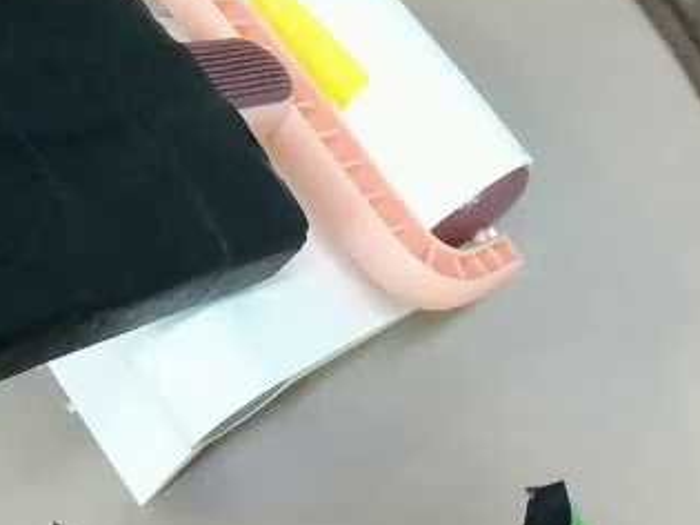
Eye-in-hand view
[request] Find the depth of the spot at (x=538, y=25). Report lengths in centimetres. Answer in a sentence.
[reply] The spot at (x=538, y=25) sits about 25.7 cm away.
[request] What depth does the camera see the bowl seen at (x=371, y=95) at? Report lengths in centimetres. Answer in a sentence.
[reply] I don't see the bowl anywhere in the frame.
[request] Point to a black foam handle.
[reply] (x=7, y=199)
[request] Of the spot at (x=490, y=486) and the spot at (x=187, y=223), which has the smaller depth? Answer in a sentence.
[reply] The spot at (x=187, y=223) is the nearer one.
